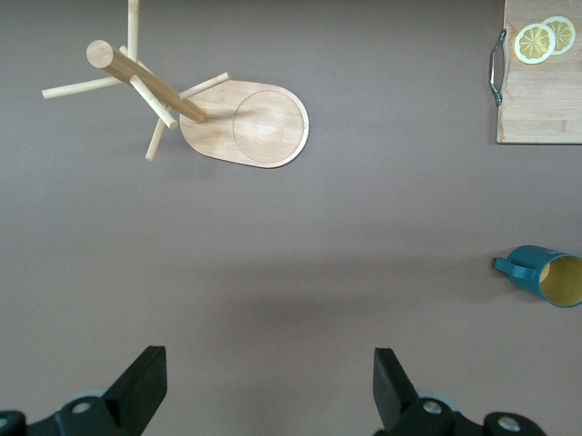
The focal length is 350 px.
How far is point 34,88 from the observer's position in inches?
23.69

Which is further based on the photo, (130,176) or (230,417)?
(230,417)

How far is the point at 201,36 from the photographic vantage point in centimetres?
58.1

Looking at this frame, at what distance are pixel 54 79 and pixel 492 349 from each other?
0.895 meters

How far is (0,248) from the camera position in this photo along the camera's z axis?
0.634 m

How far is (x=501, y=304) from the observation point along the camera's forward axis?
60.8 centimetres

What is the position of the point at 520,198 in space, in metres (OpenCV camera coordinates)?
(0.381, -0.040, 0.587)

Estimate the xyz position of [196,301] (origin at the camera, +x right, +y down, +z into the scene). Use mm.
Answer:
(-173, 142, 630)

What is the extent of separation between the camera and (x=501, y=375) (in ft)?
2.036

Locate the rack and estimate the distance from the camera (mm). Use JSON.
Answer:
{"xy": [245, 126], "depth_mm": 587}

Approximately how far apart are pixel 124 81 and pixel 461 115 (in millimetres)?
501

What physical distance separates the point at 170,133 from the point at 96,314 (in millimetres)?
356

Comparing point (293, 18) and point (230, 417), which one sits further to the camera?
point (230, 417)

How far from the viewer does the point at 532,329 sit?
610 mm

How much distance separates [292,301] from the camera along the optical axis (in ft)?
2.041

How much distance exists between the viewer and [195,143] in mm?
595

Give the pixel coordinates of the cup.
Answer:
[550, 275]

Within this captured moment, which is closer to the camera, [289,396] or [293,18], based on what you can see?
[293,18]

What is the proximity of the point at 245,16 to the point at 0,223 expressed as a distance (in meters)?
0.567
